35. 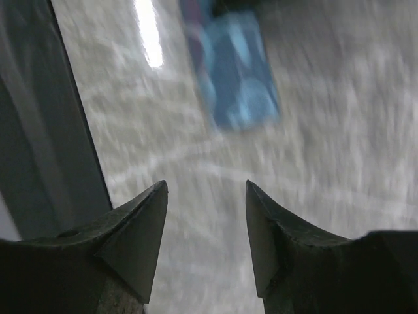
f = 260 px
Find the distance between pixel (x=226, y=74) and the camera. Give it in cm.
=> 18.8 centimeters
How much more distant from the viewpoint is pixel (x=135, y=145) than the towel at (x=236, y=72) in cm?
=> 7.7 centimeters
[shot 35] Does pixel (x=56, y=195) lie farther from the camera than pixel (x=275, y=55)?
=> yes
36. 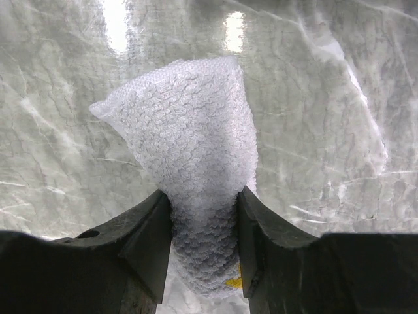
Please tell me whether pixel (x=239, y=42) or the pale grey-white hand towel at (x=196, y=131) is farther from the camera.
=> pixel (x=239, y=42)
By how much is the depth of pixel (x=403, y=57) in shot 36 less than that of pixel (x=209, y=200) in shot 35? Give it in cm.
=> 13.0 centimeters
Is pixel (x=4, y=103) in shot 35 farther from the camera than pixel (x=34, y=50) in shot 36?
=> yes
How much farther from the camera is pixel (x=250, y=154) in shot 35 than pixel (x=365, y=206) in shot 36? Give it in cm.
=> 8.2 centimeters
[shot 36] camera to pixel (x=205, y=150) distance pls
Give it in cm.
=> 11.8 centimeters
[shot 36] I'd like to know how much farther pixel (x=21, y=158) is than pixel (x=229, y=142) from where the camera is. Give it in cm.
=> 2.9 centimeters
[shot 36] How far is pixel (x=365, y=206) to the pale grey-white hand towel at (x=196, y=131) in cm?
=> 14.0 centimeters
